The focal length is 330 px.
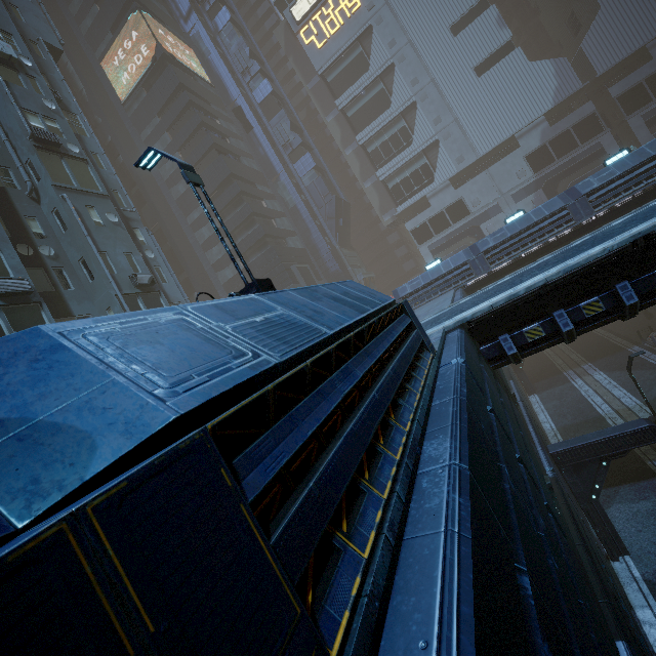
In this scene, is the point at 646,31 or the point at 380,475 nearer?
the point at 380,475

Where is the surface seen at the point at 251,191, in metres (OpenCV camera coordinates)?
(-9.09, -16.30, 39.06)

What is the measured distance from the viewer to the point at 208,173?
125 feet

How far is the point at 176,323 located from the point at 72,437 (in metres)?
1.00

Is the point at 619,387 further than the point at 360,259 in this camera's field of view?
No

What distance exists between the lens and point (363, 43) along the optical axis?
45438 mm

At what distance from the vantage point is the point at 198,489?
1221 mm

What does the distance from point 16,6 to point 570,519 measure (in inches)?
1658

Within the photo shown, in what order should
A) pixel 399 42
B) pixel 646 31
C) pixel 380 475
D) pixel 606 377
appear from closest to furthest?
pixel 380 475, pixel 606 377, pixel 646 31, pixel 399 42

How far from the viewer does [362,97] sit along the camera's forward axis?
46.8m

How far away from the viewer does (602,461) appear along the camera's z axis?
12.8 m

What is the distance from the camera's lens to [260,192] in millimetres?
41188

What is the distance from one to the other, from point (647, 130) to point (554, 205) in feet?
100

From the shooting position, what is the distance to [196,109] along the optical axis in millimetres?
38969

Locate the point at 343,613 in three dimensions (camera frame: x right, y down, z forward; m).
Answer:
(0.07, 1.31, 1.51)

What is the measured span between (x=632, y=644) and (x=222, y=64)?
60.4 metres

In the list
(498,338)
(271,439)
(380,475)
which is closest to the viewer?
(271,439)

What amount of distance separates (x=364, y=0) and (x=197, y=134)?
97.9 ft

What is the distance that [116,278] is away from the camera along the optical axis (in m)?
17.5

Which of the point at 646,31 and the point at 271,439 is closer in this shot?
the point at 271,439

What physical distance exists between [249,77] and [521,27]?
47.9 m

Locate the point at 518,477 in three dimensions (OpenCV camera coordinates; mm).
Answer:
(2586, 2028, 4461)

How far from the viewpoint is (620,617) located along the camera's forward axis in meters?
6.48
